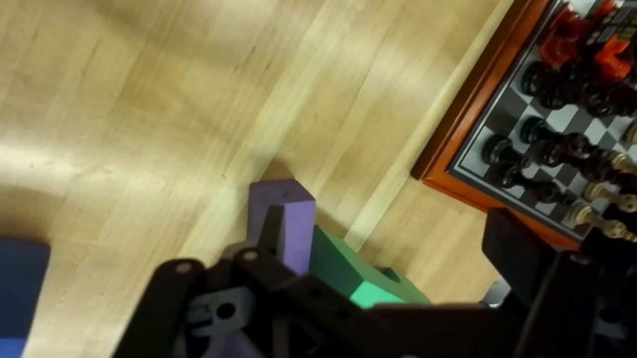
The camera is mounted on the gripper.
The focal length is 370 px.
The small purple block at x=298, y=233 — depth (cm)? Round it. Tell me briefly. Maybe 26 cm.
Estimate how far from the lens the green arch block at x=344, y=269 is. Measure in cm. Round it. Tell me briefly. 27 cm, roughly.
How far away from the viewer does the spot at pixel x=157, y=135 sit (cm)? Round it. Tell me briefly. 23 cm, roughly.
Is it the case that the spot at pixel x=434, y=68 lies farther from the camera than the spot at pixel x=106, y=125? yes
